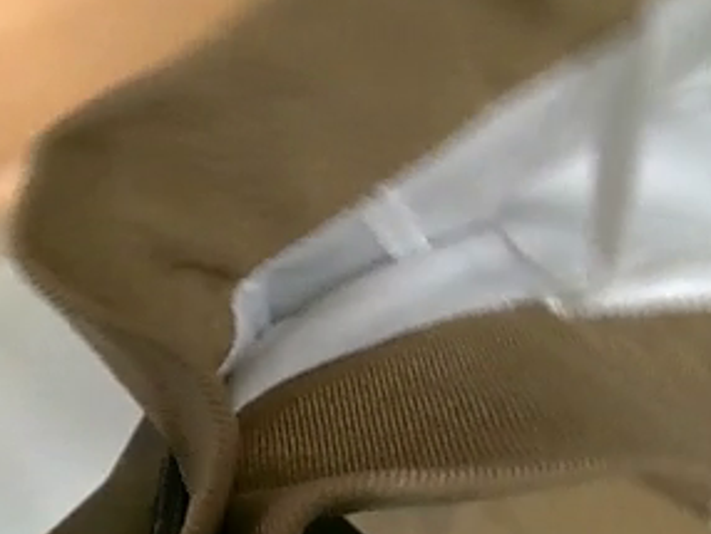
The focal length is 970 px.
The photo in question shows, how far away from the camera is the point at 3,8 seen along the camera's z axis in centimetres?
42.5

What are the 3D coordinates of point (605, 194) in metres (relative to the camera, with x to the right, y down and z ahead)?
(0.064, -0.019, 0.264)

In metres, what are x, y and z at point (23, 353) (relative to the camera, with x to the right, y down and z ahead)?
(-0.137, 0.036, 0.387)

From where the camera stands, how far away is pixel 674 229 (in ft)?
0.880

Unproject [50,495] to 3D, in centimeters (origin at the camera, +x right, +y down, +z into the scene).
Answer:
(-12.2, 9.2, 37.4)

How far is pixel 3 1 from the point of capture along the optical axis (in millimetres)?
426

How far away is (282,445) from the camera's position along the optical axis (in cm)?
12.4

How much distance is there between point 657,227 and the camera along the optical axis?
0.876 feet

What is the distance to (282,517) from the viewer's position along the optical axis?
9.7 cm

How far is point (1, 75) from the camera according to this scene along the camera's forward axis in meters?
0.415

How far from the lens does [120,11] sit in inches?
17.22

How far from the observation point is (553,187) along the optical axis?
261 mm
